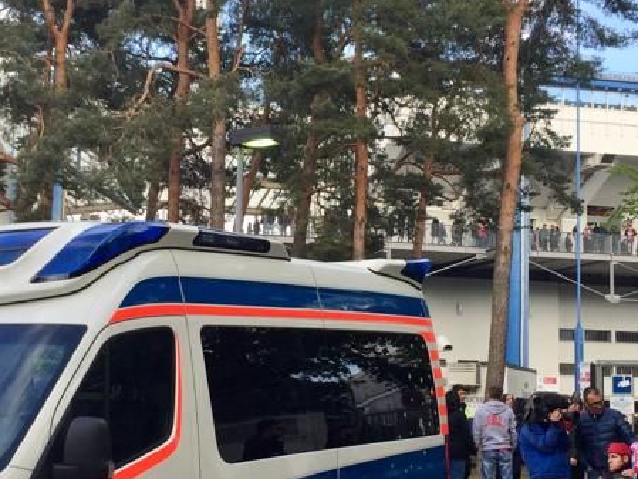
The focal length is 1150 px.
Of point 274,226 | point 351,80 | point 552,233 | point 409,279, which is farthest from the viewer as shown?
point 552,233

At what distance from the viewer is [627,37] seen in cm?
2822

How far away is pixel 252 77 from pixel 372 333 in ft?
63.3

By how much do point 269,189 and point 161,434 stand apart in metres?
24.9

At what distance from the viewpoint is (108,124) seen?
24346 mm

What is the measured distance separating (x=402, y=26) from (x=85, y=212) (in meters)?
14.6

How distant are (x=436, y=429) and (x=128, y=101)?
63.1ft

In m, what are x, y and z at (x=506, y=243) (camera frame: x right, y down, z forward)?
(4.45, 0.11, 27.47)

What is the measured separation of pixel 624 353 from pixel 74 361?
5244 centimetres

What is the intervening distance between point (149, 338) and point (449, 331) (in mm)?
49620

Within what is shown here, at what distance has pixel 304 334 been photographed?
7.23 m

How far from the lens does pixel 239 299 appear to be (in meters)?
6.63

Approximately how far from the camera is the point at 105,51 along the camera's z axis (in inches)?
1024

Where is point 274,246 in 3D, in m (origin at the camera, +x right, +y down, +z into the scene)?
(-0.27, 0.04, 7.09)

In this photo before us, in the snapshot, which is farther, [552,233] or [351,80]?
[552,233]

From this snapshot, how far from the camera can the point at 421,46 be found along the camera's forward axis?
26.0 m

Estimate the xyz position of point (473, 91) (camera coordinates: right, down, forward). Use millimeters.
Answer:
(3471, -3315, 26067)

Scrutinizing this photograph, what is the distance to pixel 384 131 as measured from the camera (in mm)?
28110

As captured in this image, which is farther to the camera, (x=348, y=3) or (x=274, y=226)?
(x=274, y=226)

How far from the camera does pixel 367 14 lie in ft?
82.2

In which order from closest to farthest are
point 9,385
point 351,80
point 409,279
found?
point 9,385
point 409,279
point 351,80

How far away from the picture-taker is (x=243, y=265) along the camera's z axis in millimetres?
6787

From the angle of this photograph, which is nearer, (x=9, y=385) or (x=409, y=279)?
(x=9, y=385)
